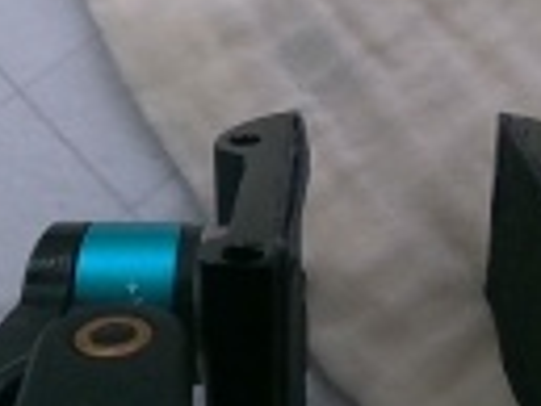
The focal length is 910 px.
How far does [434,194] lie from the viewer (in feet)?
0.33

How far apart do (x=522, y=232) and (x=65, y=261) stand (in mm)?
43

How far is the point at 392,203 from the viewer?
100 millimetres

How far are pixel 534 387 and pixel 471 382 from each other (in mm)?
12

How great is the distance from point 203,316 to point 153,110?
0.06 m

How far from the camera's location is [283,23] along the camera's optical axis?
12.0cm

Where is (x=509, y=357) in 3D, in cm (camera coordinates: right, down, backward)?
(2.4, 1.5, -9.0)

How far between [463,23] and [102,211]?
0.171 ft

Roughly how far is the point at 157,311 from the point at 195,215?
0.04m

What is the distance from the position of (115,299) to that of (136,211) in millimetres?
38

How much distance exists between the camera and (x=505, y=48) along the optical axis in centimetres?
11.1

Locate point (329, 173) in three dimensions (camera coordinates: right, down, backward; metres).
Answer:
(0.007, -0.003, -0.102)

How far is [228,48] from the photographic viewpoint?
127mm

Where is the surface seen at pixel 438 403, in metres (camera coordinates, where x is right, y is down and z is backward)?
(0.019, 0.022, -0.102)

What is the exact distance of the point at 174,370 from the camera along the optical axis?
6.8cm

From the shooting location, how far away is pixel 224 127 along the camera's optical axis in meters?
0.12

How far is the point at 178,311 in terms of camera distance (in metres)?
0.08

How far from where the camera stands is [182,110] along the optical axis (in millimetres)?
124
